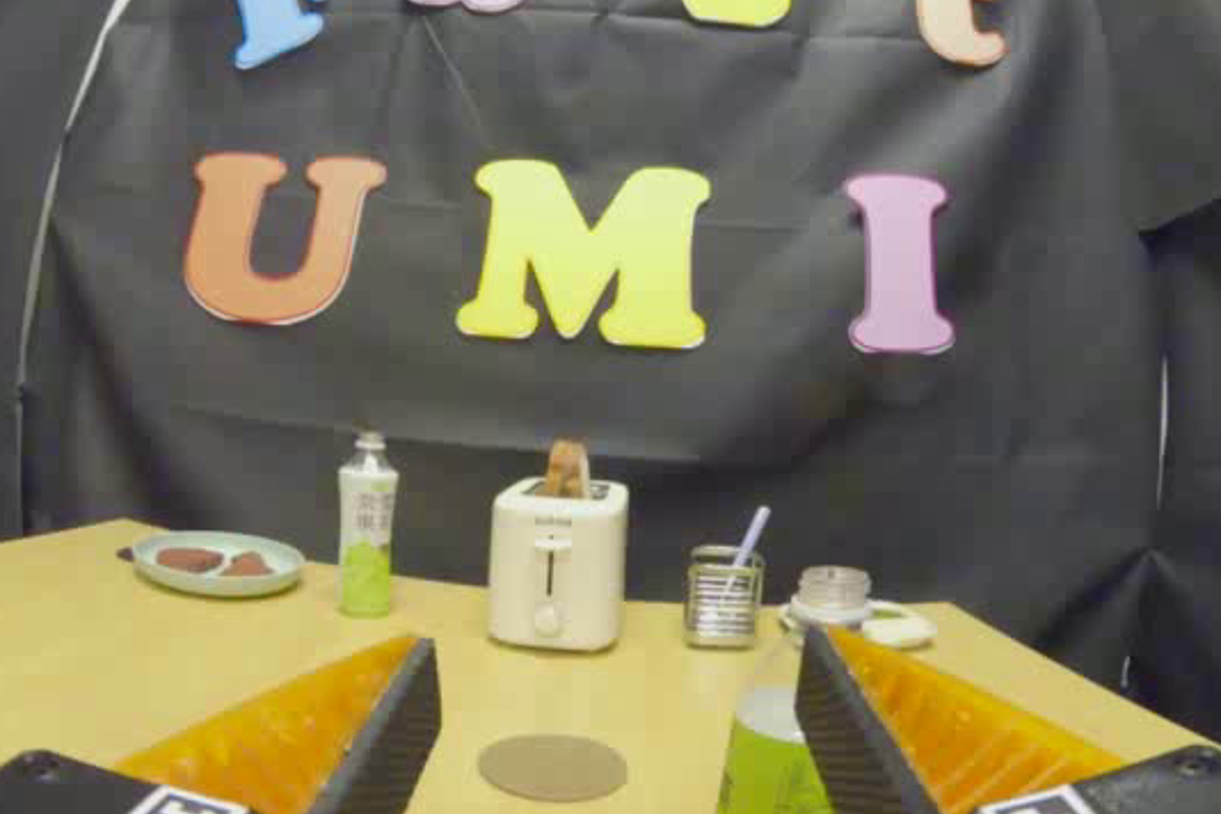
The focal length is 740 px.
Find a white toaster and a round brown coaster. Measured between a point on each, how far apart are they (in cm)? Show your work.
White toaster: pixel (559, 568), depth: about 61.0 cm
Round brown coaster: pixel (552, 769), depth: about 37.8 cm
Offset in the image plane: about 7.7 cm
Depth offset = 61.0 - 37.8 = 23.2 cm
Total distance = sqrt(offset in the image plane^2 + depth offset^2) = sqrt(7.7^2 + 23.2^2) = 24.4 cm
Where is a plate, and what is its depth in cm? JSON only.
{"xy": [213, 561], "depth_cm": 68.3}
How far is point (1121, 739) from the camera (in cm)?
36.1
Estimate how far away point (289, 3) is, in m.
1.07
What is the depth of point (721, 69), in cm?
105.8
